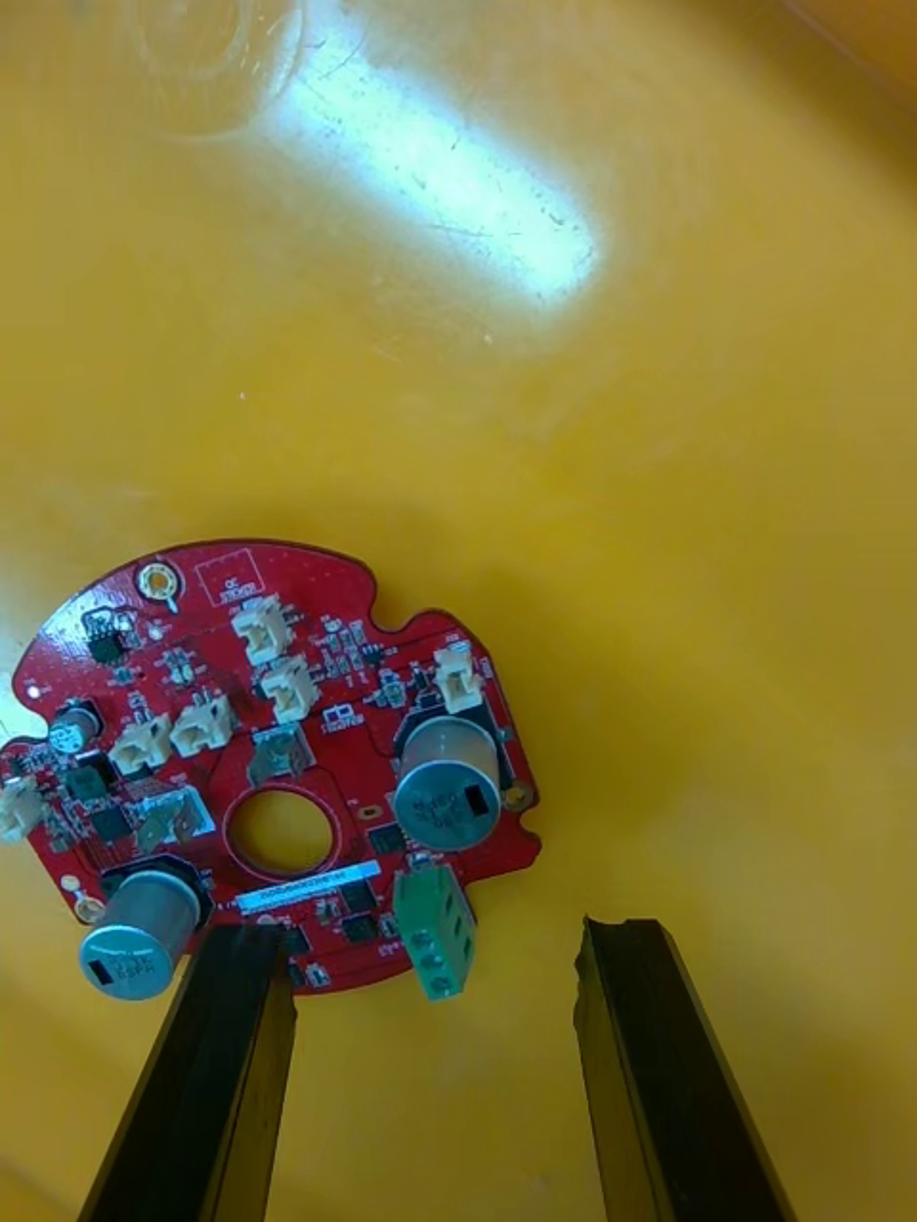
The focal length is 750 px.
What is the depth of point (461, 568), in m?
0.130
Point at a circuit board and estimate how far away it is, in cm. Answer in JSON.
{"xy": [161, 701], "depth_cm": 12.5}
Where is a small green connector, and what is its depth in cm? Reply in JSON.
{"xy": [438, 927], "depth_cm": 12.2}
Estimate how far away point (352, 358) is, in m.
0.125
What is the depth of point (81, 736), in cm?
12.2
